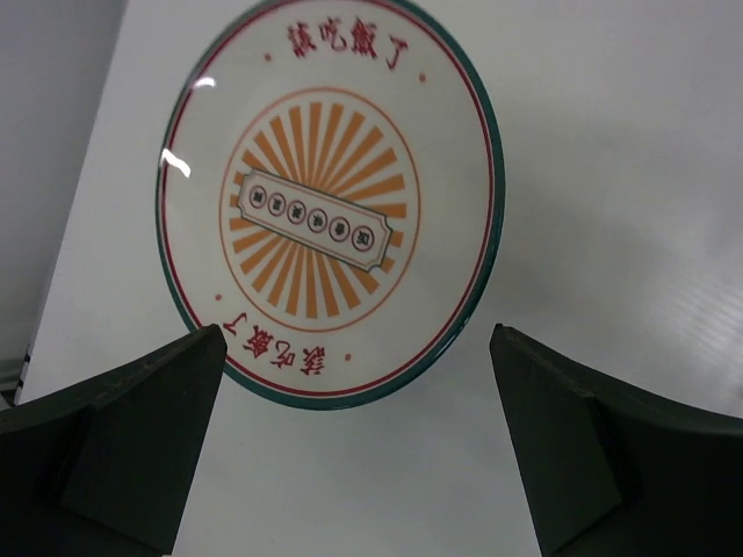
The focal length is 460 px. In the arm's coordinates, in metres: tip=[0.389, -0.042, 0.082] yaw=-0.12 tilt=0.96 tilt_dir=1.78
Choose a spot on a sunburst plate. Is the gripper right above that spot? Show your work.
Sunburst plate: pixel (331, 197)
Going straight down, the gripper lands at: (418, 320)
Offset right in the picture ≈ -0.046 m
Offset up in the picture ≈ 0.060 m
Picture right, in the arm's axes = (cos(yaw), sin(yaw)) = (cos(-0.12), sin(-0.12)) = (0.993, -0.120)
Picture up, in the arm's axes = (-sin(yaw), cos(yaw)) = (0.120, 0.993)
Move = offset right * picture right + offset up * picture up = -0.046 * (0.993, -0.120) + 0.060 * (0.120, 0.993) = (-0.038, 0.065) m
New position = tip + move = (0.389, -0.042) + (-0.038, 0.065) = (0.351, 0.023) m
Length of the move = sqrt((-0.038)^2 + 0.065^2) = 0.075 m
Lined up (within 0.02 m)? 0.075 >= 0.02, so no
